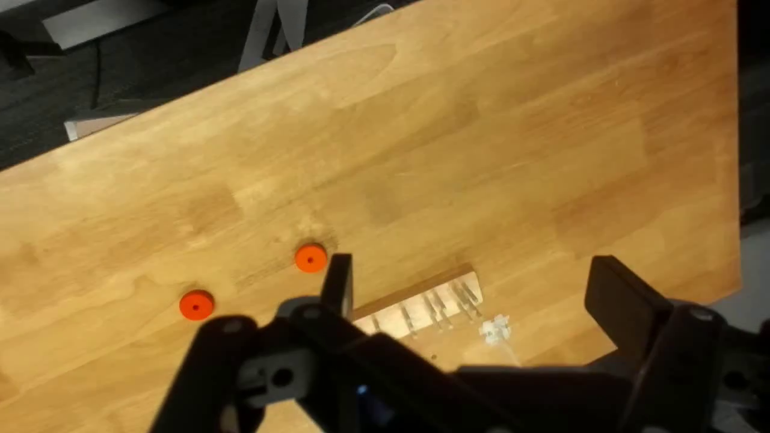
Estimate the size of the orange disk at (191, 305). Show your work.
True size ≈ 3.7 cm
Endpoints: (179, 305), (213, 305)
Apparent size = 213 − 179 = 34 px
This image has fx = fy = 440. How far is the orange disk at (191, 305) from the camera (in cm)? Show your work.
Depth = focal length × true size / apparent size = 440 × 3.7 / 34 = 47.9 cm
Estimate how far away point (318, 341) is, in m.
0.103
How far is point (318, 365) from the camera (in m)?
0.111
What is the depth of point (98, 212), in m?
0.460
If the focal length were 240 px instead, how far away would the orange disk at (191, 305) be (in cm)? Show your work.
Depth = focal length × true size / apparent size = 240 × 3.7 / 34 = 26.1 cm
